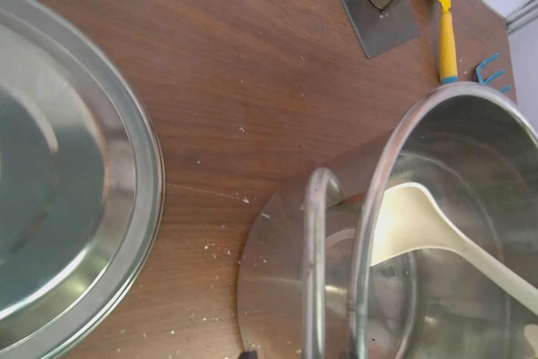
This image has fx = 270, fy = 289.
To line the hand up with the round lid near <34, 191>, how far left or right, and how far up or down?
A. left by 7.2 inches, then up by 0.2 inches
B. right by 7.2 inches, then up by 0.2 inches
A
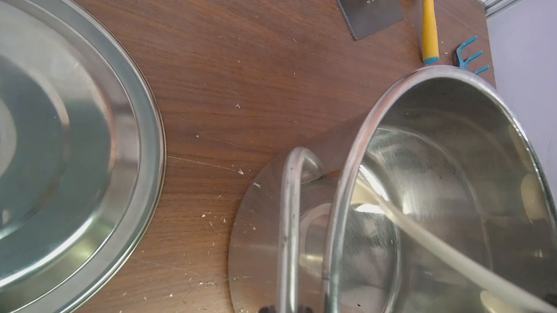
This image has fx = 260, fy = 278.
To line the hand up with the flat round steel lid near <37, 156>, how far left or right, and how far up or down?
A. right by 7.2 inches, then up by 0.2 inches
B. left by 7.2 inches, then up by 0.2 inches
B
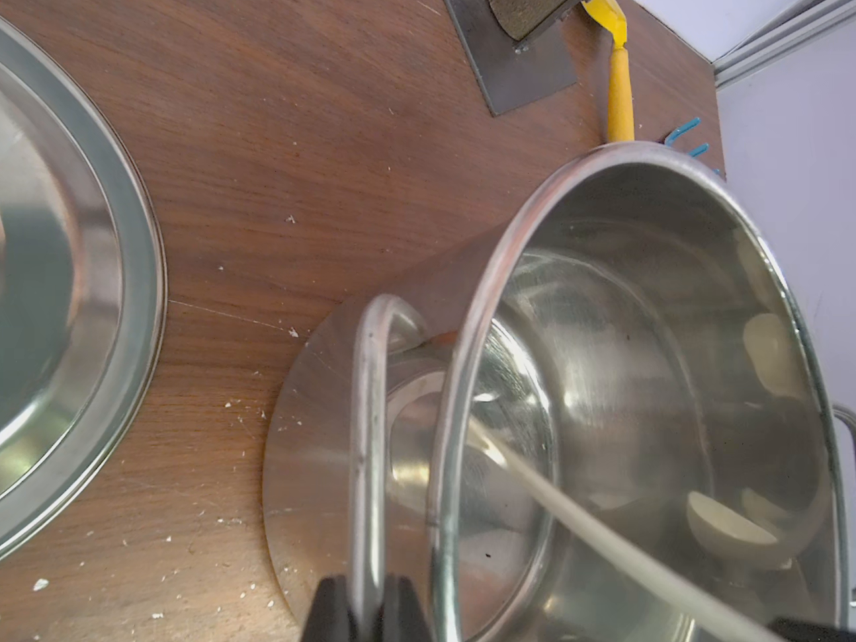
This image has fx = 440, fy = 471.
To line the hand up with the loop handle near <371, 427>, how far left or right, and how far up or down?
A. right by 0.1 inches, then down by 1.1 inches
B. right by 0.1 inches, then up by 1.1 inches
B
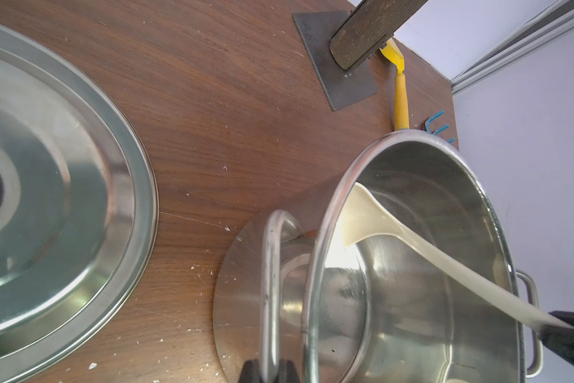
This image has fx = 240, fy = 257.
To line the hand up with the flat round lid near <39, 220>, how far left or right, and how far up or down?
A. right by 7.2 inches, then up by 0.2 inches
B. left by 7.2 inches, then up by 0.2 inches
B
